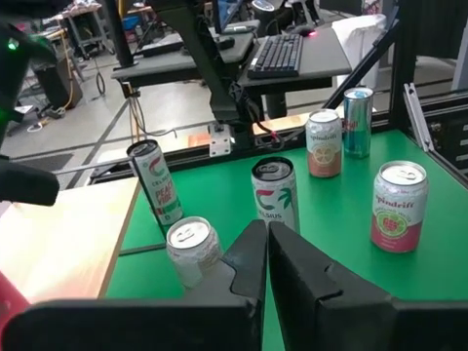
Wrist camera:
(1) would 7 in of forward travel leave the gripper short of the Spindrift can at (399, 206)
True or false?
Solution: True.
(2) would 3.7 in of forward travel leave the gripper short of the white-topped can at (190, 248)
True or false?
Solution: True.
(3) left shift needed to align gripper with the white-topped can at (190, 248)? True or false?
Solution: True.
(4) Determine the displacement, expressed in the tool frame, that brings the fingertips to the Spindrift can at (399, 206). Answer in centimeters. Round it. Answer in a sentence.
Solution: The fingertips will meet the Spindrift can at (399, 206) after a gripper-frame move of 19 cm to the right, 11 cm down and 27 cm forward.
